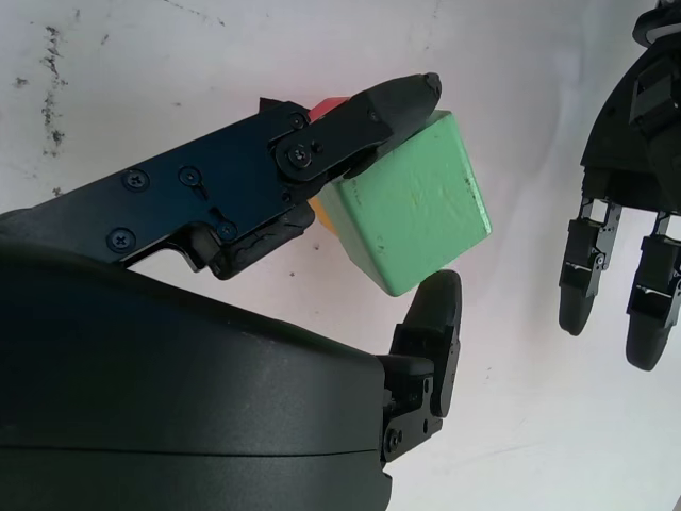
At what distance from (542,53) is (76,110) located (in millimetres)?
306

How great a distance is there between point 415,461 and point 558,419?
0.587 ft

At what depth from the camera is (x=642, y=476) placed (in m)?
0.571

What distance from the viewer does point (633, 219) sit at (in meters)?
0.398

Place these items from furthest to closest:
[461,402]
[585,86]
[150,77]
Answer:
[461,402], [585,86], [150,77]

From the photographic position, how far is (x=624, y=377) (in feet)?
1.570

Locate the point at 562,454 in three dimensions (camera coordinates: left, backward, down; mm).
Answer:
(-249, -485, 231)

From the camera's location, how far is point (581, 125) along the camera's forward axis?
13.29 inches

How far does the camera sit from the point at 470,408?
1.318 feet

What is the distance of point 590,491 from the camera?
53.6 cm

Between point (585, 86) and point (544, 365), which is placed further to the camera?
point (544, 365)

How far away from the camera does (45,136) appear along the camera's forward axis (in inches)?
8.59

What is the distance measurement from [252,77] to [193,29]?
3.8cm

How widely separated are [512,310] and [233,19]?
1.036ft

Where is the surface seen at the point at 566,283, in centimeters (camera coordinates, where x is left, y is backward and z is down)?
(-16.2, -31.1, 2.0)

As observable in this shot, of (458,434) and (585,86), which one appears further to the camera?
(458,434)

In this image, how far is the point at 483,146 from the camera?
31.2cm

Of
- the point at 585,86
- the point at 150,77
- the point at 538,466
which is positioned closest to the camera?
the point at 150,77

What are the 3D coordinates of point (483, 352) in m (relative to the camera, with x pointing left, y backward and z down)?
(-0.123, -0.384, 0.089)

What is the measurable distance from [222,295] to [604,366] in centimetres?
42.0

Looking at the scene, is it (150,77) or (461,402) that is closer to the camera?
(150,77)

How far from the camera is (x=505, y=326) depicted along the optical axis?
383mm

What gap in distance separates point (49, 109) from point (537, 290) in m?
0.384
